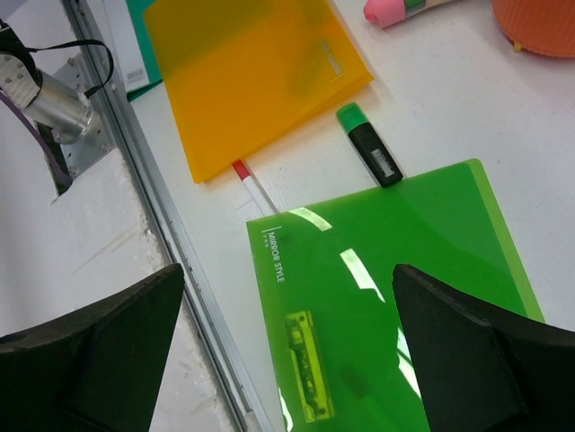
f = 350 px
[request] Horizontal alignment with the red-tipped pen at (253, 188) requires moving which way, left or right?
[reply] Confirmed: left.
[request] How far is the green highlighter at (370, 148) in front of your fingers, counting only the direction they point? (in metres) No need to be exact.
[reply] The green highlighter at (370, 148): 0.22 m.
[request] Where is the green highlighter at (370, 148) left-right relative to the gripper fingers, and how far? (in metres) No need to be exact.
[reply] I'd say 0.09 m to the right.
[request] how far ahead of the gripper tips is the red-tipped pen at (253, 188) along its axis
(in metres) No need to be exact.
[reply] Roughly 0.22 m ahead of the tips.
